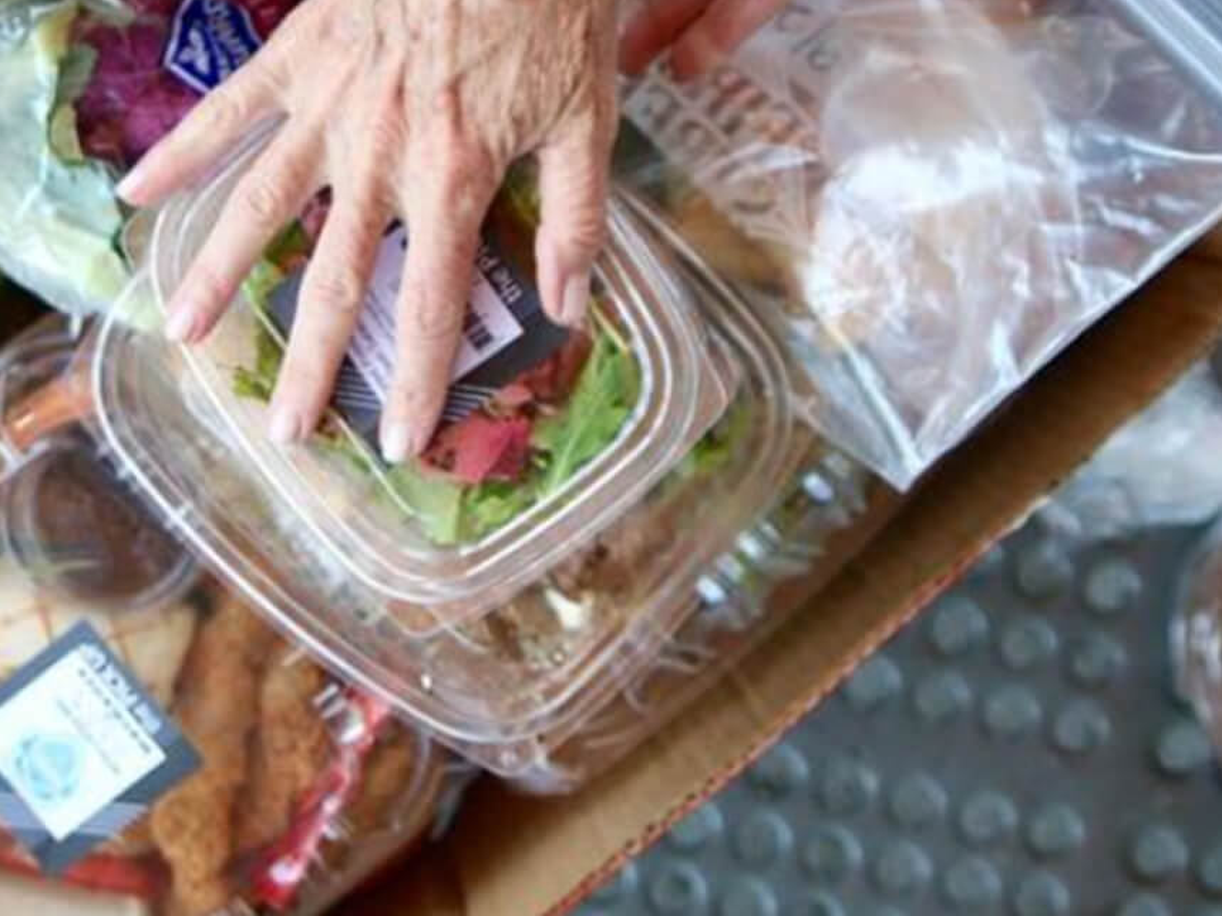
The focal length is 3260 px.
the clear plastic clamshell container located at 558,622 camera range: 0.925m.
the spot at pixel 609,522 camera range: 0.898m.
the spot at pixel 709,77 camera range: 0.920m.
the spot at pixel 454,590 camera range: 0.887m.
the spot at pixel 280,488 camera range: 0.898m.
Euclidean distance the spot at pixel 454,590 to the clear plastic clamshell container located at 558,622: 0.050m.
